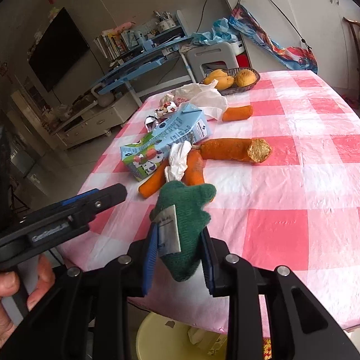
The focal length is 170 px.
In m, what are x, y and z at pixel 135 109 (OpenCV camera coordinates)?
(-0.438, -0.702, 1.552)

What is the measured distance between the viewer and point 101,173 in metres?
0.296

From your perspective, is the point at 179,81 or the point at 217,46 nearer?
the point at 217,46

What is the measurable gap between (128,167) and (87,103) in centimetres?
172.5

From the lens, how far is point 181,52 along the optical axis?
3.127 ft

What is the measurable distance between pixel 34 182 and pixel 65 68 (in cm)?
211.7

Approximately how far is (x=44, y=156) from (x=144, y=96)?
3516mm

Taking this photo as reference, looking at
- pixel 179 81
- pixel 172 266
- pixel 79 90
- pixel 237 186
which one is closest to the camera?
pixel 172 266

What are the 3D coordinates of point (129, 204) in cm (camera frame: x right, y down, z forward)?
(-6.6, 3.2, 21.1)

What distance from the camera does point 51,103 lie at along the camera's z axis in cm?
199.7

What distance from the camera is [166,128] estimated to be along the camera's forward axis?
233mm

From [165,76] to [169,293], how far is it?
1600mm

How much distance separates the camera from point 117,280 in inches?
2.36

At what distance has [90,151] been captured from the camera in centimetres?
168.7

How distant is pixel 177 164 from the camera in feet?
0.584

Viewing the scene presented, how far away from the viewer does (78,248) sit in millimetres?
190

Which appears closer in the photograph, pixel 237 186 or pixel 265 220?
pixel 265 220
